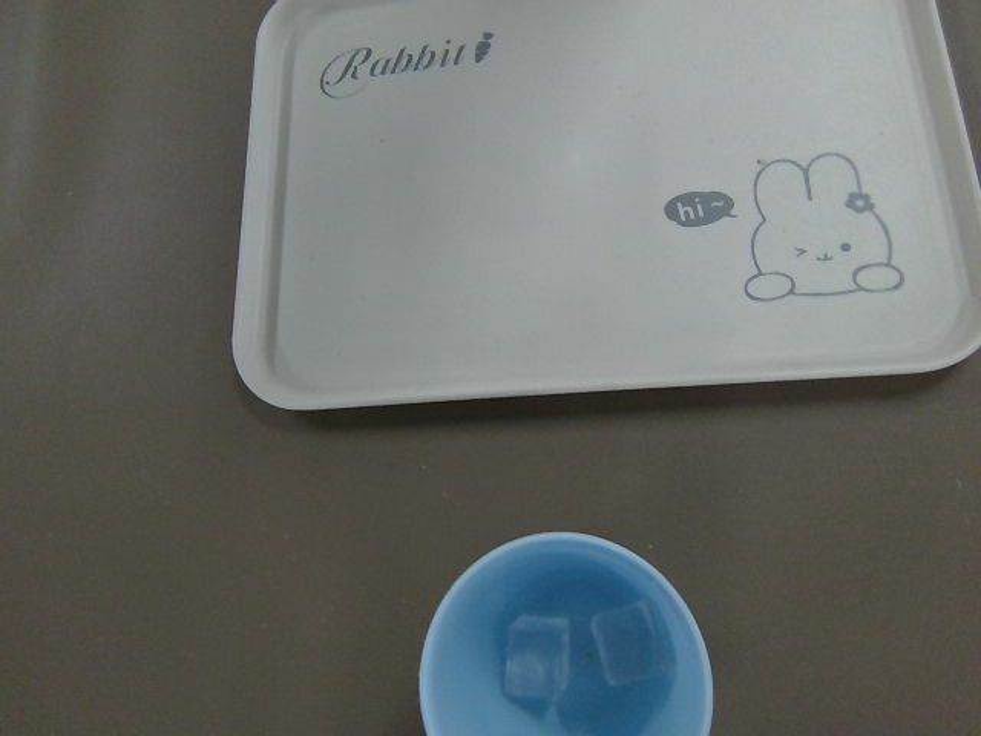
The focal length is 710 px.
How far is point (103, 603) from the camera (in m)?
0.299
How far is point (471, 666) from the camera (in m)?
0.225
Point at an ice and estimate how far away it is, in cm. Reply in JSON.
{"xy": [537, 660], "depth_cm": 24.8}
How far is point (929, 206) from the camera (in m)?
0.285
